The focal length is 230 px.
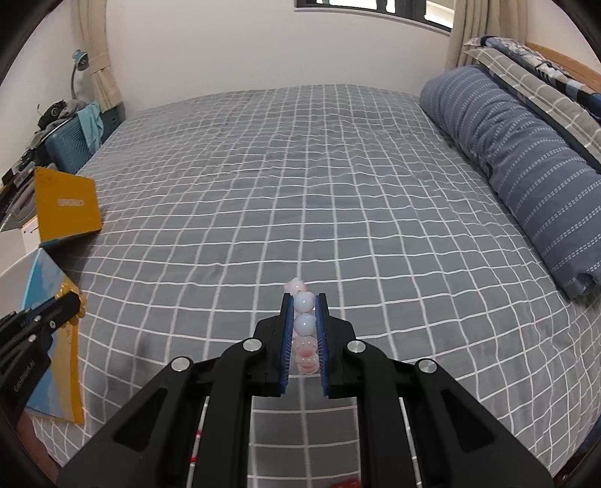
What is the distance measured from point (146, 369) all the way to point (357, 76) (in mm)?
1154

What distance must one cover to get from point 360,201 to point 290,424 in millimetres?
355

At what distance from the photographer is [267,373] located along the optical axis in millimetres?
64

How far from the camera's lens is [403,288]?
0.269 meters

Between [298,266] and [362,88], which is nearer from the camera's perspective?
[298,266]

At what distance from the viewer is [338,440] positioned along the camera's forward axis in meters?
0.157

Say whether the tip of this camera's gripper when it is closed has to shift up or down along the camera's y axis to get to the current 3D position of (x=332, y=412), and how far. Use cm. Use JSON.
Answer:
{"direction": "down", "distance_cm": 12.3}

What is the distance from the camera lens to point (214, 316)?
244mm

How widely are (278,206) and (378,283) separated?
0.696 ft

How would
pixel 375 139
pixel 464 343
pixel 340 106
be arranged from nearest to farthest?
pixel 464 343
pixel 375 139
pixel 340 106

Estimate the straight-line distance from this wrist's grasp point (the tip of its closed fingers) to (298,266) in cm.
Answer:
17.0

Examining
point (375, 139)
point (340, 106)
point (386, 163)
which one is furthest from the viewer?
point (340, 106)

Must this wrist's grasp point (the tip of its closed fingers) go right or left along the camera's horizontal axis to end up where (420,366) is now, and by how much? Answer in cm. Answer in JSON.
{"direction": "right", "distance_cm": 3.5}

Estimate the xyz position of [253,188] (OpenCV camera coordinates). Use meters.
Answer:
(-0.103, -0.107, 0.431)

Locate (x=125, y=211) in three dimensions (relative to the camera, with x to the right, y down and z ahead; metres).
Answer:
(-0.405, -0.072, 0.397)

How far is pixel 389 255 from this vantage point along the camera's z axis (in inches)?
12.16

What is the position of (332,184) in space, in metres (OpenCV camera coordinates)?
(0.050, -0.115, 0.437)

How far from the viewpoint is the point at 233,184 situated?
443 millimetres

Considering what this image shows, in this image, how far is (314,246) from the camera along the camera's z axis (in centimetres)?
32.4

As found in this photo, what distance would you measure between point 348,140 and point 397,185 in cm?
22.8

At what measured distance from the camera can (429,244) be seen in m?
0.322

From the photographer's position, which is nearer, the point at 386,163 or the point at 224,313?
the point at 224,313

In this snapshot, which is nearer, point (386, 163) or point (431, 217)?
point (431, 217)

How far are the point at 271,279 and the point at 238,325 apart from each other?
2.85 inches

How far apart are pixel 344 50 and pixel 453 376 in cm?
111.1

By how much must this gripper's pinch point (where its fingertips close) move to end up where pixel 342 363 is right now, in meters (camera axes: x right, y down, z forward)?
(0.011, 0.003, -0.060)

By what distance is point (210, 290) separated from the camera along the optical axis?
0.885 feet
